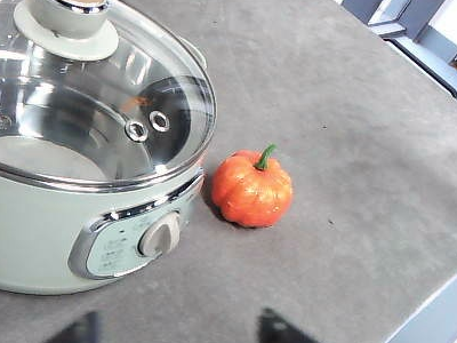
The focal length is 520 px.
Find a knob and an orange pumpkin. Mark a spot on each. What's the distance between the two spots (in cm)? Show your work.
Knob: at (160, 239), depth ≈ 37.4 cm
Orange pumpkin: at (251, 186), depth ≈ 50.4 cm
Difference in the image plane ≈ 9.6 cm
Depth difference = 50.4 − 37.4 = 13.0 cm
Total distance = √(difference in the image plane² + depth difference²) = √(9.6² + 13.0²) = 16.2 cm
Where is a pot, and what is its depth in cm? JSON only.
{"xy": [40, 118], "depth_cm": 48.9}
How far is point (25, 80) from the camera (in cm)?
45.5
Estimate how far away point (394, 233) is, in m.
0.62
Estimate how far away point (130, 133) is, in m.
0.48
